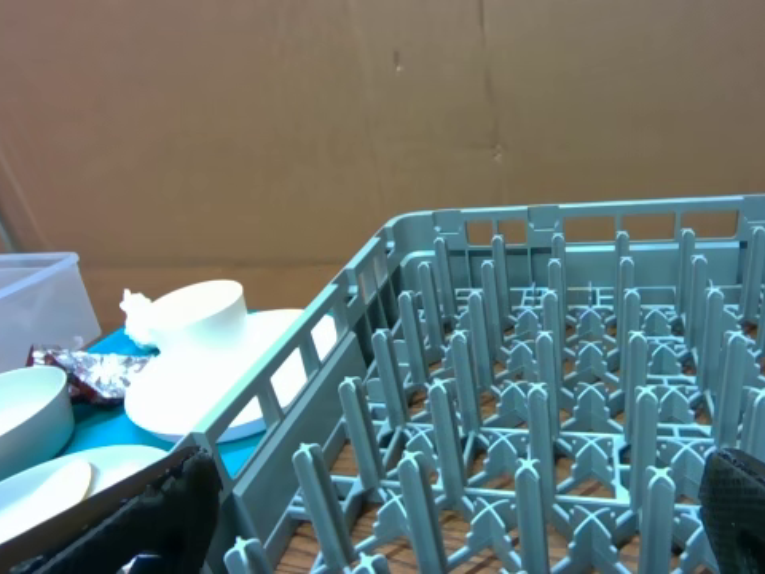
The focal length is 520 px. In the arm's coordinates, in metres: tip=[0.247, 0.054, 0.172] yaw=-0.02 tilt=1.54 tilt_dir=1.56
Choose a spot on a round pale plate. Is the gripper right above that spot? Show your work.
Round pale plate: pixel (23, 501)
Spot straight below the gripper: below the picture
Error right in the picture ≈ -0.318 m
Error up in the picture ≈ 0.172 m
Picture right, in the arm's axes = (cos(yaw), sin(yaw)) = (cos(-0.02), sin(-0.02)) = (1.000, -0.020)
Picture up, in the arm's axes = (-sin(yaw), cos(yaw)) = (0.020, 1.000)
Move = error right × picture right + error up × picture up = -0.318 × (1.000, -0.020) + 0.172 × (0.020, 1.000) = (-0.315, 0.178) m
Target = tip + move = (0.247, 0.054) + (-0.315, 0.178) = (-0.068, 0.232) m
Length of the move = √((-0.315)² + 0.178²) = 0.362 m
Lined up (within 0.02 m)? 0.362 ≥ 0.02, so no
